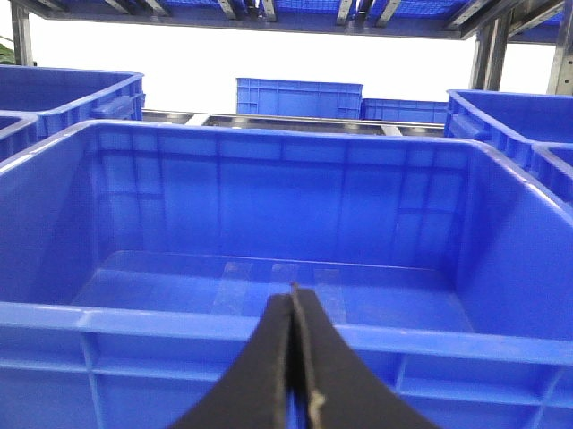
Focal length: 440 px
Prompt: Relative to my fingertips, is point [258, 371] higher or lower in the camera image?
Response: lower

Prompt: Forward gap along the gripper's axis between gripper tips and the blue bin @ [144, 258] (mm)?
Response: 365 millimetres

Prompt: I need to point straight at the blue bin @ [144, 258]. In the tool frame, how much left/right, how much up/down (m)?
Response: left: 0.169 metres; down: 0.171 metres

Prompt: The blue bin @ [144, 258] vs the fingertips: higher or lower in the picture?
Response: higher

